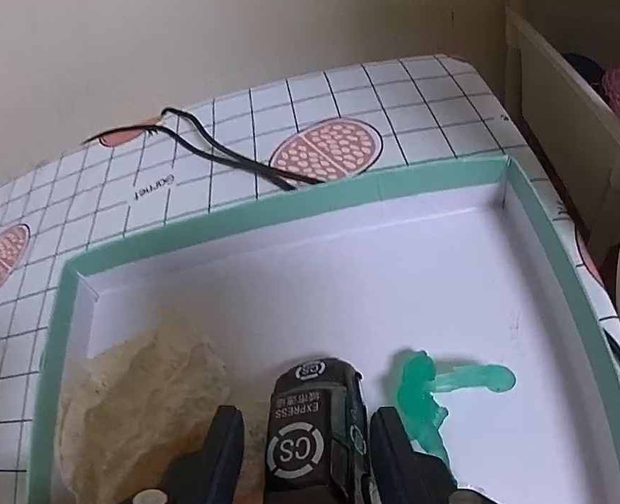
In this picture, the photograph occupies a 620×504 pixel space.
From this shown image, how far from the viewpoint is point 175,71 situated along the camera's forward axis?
0.377 meters

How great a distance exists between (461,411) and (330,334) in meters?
0.063

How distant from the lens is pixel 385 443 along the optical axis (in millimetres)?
99

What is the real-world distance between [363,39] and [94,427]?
37.2 centimetres

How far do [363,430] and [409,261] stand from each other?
87 mm

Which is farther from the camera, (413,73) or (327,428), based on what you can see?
(413,73)

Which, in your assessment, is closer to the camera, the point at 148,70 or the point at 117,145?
the point at 117,145

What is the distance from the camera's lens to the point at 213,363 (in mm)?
146

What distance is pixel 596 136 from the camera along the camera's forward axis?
9.60 inches

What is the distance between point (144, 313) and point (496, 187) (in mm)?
182

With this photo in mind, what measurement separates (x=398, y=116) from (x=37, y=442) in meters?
0.270

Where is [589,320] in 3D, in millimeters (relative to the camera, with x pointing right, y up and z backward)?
(101, -22, -135)

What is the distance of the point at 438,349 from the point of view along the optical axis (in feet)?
0.550

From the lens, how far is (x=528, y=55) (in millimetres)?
329

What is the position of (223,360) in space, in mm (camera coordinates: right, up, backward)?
(-37, -47, -184)

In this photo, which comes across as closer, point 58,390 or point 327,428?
point 327,428

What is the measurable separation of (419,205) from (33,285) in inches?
9.60

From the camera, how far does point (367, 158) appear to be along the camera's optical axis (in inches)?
9.86

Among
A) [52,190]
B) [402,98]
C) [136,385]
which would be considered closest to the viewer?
[136,385]

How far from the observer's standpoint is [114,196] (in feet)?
0.932

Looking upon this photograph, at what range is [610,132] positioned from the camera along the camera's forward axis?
220 mm

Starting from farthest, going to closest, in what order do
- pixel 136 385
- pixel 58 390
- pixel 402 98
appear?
1. pixel 402 98
2. pixel 58 390
3. pixel 136 385

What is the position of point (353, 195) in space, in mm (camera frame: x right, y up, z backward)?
(20, 26, -198)
